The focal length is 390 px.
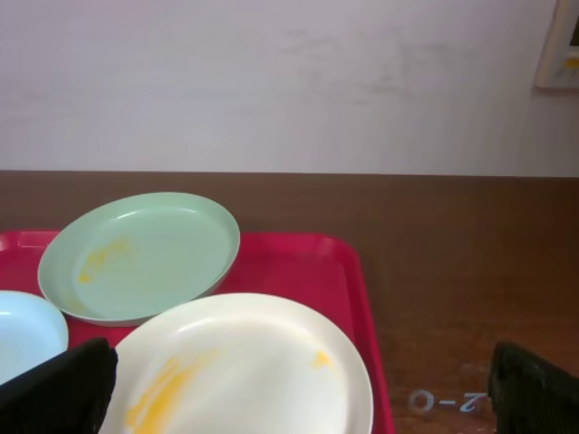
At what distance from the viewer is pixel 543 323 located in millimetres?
337

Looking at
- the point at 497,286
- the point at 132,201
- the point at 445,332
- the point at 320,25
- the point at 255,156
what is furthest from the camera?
the point at 255,156

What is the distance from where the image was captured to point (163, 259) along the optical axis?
0.405m

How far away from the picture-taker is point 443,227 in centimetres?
48.5

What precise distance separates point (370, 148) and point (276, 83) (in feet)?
0.580

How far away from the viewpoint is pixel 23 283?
0.386 meters

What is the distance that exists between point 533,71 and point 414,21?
196mm

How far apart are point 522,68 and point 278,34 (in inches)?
14.03

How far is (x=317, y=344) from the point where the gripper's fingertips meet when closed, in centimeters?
21.8

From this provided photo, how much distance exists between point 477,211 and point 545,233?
84 millimetres

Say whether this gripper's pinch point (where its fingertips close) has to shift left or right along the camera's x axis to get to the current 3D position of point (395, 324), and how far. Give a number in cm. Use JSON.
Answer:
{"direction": "right", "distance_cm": 9.0}

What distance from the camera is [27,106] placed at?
0.589 metres

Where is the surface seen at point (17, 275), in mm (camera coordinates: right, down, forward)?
(-273, 59, 397)

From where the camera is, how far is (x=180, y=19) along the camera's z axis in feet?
1.740

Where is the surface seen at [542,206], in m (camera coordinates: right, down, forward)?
(0.354, -0.014, 0.536)

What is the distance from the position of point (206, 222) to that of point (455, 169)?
0.418 meters

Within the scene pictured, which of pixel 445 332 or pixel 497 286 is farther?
pixel 497 286

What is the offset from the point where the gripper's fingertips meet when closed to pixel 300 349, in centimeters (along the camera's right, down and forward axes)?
(0.7, 6.8, 21.0)

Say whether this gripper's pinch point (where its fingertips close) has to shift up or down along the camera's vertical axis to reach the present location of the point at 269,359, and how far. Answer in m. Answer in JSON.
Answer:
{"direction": "down", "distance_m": 0.074}

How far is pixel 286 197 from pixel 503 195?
12.59 inches

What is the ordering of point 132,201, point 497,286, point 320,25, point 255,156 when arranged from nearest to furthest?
point 497,286 → point 132,201 → point 320,25 → point 255,156

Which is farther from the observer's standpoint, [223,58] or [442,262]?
[223,58]

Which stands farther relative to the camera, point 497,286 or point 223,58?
point 223,58

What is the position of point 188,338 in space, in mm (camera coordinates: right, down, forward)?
(-80, 96, 313)

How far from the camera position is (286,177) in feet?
2.018

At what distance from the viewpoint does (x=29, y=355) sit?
12.07 inches

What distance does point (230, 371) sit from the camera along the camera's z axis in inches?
11.42
